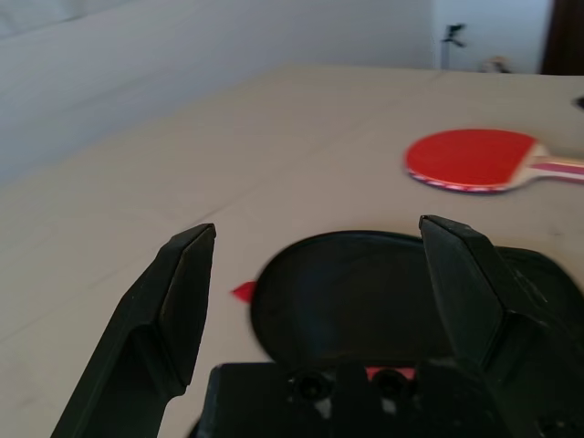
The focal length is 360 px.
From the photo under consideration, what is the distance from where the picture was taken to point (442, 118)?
0.606 metres

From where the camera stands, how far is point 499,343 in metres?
0.078

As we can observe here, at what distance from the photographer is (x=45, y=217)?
56.1 cm

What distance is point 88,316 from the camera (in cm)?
36.2

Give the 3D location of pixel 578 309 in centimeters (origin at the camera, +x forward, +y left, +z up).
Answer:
(27.3, -21.9, -6.9)

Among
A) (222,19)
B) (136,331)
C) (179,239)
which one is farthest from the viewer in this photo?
(222,19)

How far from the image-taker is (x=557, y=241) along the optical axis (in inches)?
13.37

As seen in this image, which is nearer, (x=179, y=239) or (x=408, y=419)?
(x=408, y=419)

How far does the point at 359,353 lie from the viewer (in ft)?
0.901

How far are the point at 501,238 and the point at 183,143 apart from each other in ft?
1.897

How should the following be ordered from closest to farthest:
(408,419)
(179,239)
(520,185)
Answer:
(408,419)
(179,239)
(520,185)

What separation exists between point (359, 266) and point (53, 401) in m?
0.282

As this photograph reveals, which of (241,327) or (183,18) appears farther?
(183,18)

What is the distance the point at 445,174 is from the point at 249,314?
11.68 inches

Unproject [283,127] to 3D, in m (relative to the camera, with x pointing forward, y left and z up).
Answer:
(0.698, 0.016, 0.180)

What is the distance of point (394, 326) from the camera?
0.289 meters

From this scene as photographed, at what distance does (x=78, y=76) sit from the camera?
81.5 centimetres

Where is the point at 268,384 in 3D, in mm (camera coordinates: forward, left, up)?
(61, 4, -28)

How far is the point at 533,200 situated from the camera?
393mm

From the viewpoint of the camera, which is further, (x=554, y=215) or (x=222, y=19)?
(x=222, y=19)

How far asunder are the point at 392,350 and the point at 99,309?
290mm

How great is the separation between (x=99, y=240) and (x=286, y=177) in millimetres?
268

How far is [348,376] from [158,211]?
0.497 metres
